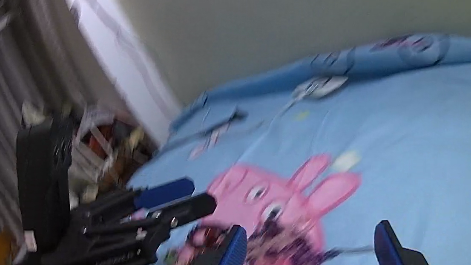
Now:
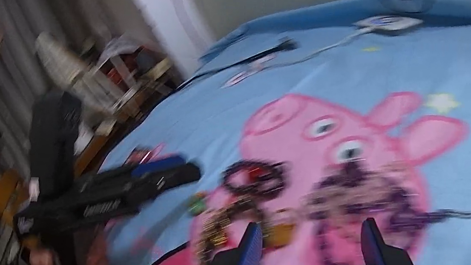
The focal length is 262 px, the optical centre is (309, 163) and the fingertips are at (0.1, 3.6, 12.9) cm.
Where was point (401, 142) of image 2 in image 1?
[310, 199]
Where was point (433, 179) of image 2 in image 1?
[328, 226]
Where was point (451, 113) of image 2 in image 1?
[353, 167]
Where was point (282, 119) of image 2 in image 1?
[230, 188]
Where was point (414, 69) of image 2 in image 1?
[331, 132]
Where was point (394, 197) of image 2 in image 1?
[300, 242]
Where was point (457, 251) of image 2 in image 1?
out of view
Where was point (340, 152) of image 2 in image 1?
[268, 211]
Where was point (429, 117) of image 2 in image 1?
[333, 176]
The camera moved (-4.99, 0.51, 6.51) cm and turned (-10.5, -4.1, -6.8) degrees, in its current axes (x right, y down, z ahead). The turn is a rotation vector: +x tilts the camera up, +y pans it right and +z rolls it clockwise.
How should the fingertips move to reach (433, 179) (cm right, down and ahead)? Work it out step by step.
Same point in image 1: (328, 226)
Lens distortion: too large to triangulate
Estimated depth ≈ 15.0 cm
Right of the camera ≈ 7.7 cm
Down from the camera ≈ 1.0 cm
From the fingertips = (right, down, depth) − fingertips = (7.7, 1.0, 15.0) − (0.1, 3.6, 12.9) = (7.6, -2.6, 2.1) cm
Is that point where the fingertips would close? no
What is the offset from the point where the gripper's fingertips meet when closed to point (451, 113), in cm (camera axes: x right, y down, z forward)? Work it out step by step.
Same point in image 1: (353, 167)
Lens distortion: too large to triangulate
Estimated depth ≈ 18.1 cm
Right of the camera ≈ 11.1 cm
Down from the camera ≈ -4.0 cm
From the fingertips = (right, down, depth) − fingertips = (11.1, -4.0, 18.1) − (0.1, 3.6, 12.9) = (11.0, -7.6, 5.2) cm
Is that point where the fingertips would close? no
